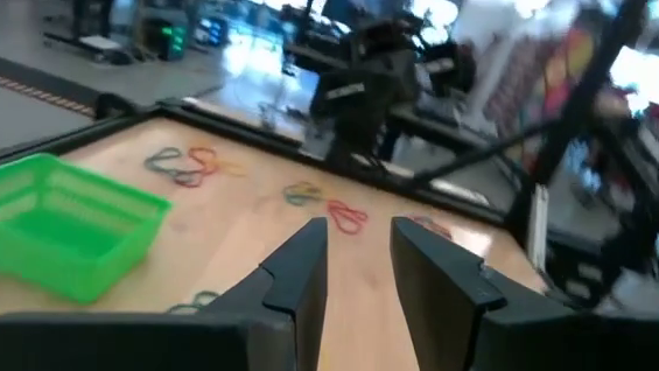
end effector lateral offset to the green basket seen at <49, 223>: Left 28.3 centimeters
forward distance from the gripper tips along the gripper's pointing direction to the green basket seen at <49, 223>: 23.5 centimeters
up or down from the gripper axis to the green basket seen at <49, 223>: Down
